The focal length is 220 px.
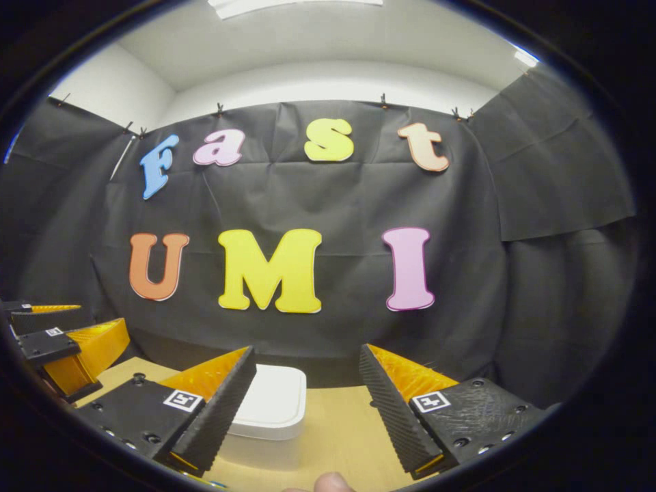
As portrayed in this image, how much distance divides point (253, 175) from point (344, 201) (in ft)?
1.148

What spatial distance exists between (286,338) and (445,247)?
62.6 cm

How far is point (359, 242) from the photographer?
27.14 inches

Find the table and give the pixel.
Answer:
[336, 430]

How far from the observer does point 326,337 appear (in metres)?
0.626

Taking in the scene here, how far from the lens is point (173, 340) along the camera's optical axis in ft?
1.894

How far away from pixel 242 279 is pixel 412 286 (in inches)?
21.28

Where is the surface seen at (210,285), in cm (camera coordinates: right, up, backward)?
(-39.3, -15.2, -64.6)

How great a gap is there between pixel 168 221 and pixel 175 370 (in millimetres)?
691

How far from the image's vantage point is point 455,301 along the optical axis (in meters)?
0.642

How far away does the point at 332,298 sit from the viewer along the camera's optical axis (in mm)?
652

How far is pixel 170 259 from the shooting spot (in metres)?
0.656

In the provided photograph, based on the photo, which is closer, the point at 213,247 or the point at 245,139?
the point at 213,247

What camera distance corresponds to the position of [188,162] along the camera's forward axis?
0.747m

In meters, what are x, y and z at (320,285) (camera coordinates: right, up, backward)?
(-0.023, -0.137, -0.659)

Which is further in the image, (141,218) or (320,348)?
(141,218)

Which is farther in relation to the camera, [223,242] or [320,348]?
[223,242]

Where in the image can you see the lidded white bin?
(273,410)

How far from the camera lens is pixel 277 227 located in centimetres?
69.4
